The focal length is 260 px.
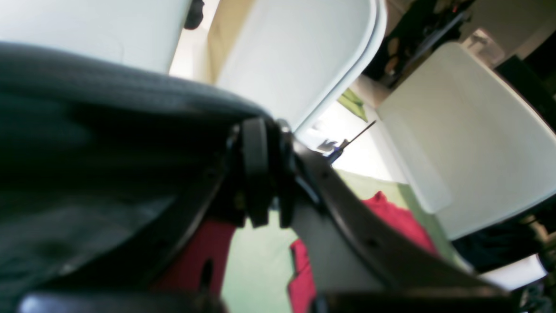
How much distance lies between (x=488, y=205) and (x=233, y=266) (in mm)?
897

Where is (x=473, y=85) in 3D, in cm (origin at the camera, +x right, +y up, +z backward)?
(73.4, 26.8, -99.3)

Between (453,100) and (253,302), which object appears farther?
(453,100)

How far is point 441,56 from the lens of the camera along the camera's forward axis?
3.684 feet

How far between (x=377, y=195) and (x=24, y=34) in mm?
1035

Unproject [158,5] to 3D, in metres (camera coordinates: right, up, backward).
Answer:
(-0.266, 0.337, -0.566)

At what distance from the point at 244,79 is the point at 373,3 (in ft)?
1.20

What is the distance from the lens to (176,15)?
1.940ft

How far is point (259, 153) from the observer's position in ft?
0.32

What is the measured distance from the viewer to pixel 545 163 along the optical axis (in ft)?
2.60

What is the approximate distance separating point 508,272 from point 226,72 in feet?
3.37

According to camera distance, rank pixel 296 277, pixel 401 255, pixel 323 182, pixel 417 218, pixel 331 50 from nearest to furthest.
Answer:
1. pixel 401 255
2. pixel 323 182
3. pixel 331 50
4. pixel 296 277
5. pixel 417 218

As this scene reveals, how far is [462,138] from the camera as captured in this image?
1.00 meters

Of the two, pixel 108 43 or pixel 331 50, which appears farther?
pixel 108 43

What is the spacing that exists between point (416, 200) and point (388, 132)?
0.37 meters

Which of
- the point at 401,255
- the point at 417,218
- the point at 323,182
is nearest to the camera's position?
the point at 401,255

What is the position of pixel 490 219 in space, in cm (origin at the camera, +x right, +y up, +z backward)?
(70.8, -20.8, -88.7)

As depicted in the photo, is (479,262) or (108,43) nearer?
(108,43)

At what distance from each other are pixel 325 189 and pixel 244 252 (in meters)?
0.49

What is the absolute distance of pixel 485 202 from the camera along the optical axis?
906 millimetres

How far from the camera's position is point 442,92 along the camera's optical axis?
108.9cm

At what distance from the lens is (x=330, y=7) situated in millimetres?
382

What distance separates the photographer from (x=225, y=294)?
0.45 m
